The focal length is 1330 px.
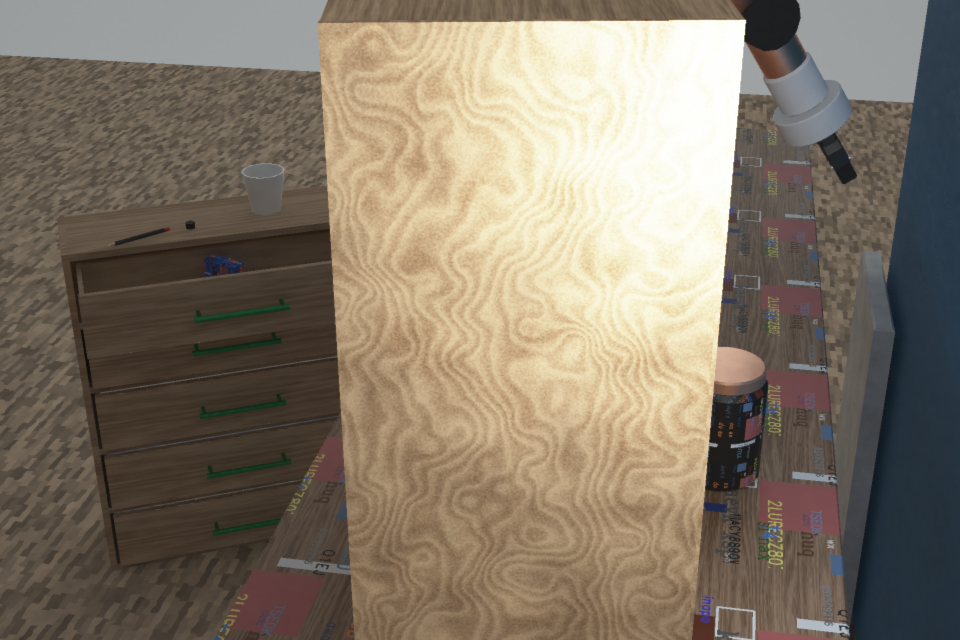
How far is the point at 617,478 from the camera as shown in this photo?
0.925 metres

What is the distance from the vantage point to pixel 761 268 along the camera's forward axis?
1.819 m

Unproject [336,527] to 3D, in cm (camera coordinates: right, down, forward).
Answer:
(-13.9, 20.1, 128.9)

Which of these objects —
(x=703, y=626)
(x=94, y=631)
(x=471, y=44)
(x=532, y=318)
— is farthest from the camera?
(x=94, y=631)

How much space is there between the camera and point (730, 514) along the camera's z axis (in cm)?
130.5

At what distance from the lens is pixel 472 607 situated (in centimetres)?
97.6

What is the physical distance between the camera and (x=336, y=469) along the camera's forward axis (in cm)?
138.0

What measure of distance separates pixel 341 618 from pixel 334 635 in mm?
23

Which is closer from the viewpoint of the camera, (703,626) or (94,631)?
(703,626)

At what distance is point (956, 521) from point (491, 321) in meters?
0.953

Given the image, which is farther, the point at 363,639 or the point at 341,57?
the point at 363,639

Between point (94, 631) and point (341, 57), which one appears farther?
point (94, 631)

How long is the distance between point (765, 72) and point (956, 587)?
0.645 meters

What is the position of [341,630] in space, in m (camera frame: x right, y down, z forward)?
(-0.120, 0.269, 1.154)

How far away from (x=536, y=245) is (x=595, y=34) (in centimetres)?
13.9

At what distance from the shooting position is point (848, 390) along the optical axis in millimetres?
2493

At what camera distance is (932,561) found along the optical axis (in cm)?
173.5

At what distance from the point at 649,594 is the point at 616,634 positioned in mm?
43

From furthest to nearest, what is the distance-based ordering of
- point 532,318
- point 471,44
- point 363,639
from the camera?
point 363,639
point 532,318
point 471,44

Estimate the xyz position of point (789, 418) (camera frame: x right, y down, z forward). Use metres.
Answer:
(0.341, 0.109, 1.467)

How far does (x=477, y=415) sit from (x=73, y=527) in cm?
208.5

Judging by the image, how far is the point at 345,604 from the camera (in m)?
1.185

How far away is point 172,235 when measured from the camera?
2.411 m
